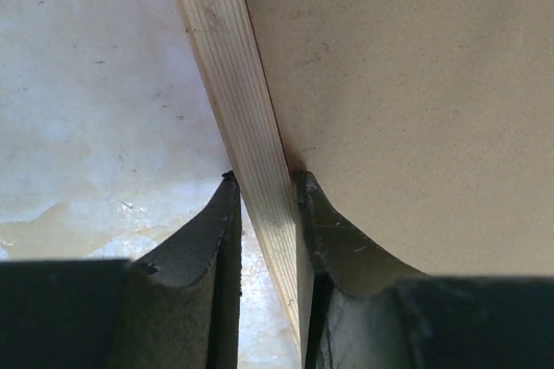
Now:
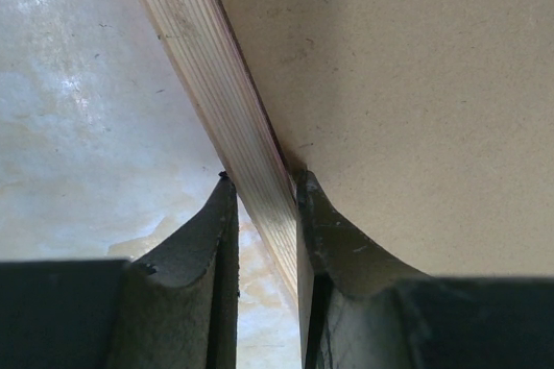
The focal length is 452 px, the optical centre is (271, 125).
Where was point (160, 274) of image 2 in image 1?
on the gripper
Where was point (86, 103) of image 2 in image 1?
[7, 52]
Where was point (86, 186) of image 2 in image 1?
out of view
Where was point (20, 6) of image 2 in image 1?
out of view
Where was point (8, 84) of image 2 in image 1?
out of view
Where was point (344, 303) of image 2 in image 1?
on the gripper
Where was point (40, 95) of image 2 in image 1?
out of view
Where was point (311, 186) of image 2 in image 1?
on the gripper
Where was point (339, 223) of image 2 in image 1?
on the gripper
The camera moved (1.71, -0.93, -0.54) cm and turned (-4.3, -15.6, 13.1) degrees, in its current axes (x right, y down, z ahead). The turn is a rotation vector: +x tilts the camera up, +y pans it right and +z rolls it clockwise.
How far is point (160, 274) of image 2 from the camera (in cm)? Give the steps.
Same point in image 1: it moves with the camera, so can't triangulate
Depth ≈ 6.9 cm
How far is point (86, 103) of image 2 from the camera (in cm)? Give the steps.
Same point in image 1: (7, 52)
Lens distortion: small
Without the rotation = (7, 52) rotated by (4.3, 15.6, -13.1) degrees = (138, 70)
Parallax in x = 138 − 86 = 52 px
Pixels from centre = 138 − 271 = -133 px
Depth = (focal length × move right − pixels from centre × move ahead) ÷ parallax = (452 × 1.71 − (-133) × (-0.54)) ÷ 52 = (772.92 − 71.82) ÷ 52 = 701.1 ÷ 52 = 13.5 cm
